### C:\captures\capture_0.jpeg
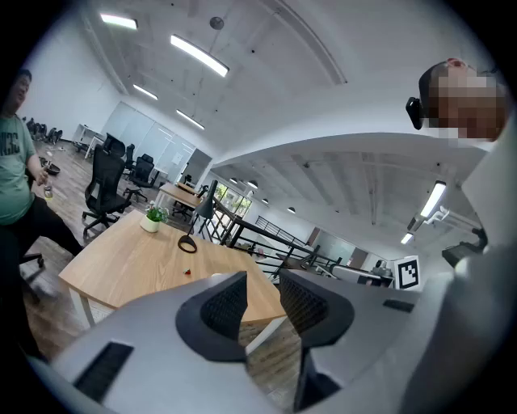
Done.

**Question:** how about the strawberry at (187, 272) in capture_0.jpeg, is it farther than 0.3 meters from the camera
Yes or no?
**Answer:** yes

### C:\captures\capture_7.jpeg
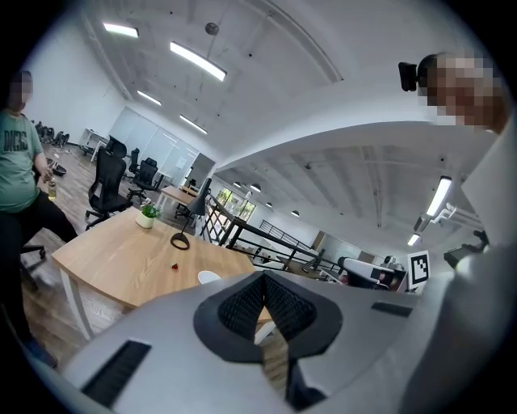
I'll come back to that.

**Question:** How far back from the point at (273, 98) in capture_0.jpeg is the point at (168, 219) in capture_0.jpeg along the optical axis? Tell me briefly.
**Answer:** 0.34 meters, approximately.

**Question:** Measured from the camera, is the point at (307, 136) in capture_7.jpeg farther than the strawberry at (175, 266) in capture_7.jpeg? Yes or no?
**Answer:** yes

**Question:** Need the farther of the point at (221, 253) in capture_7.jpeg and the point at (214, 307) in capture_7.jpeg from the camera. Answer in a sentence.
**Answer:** The point at (221, 253) in capture_7.jpeg is further away.

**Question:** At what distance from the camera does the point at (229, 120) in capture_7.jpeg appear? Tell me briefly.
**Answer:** 3.80 meters.

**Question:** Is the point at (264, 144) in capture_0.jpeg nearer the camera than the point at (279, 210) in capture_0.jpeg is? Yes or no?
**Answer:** yes

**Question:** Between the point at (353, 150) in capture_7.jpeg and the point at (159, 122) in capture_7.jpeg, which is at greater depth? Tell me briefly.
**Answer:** Looks like the point at (159, 122) in capture_7.jpeg.

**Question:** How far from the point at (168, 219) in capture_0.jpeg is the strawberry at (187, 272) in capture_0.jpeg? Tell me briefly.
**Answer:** Estimated: 2.67 meters.

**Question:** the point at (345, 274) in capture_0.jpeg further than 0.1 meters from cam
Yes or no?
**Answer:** yes

